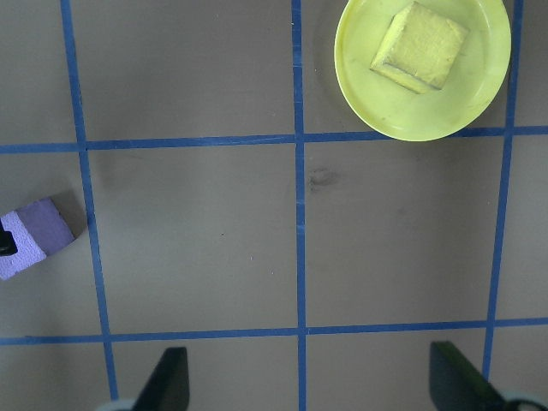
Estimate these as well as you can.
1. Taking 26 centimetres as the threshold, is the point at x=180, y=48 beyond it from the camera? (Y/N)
Y
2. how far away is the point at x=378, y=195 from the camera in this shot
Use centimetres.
46.4 centimetres from the camera.
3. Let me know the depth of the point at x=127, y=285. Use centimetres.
Approximately 48.3 centimetres.
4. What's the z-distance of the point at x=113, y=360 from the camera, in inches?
Around 19.9 inches.
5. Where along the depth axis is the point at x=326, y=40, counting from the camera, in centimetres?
42.6 centimetres from the camera.
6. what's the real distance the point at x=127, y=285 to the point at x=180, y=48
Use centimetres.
Around 28.4 centimetres.
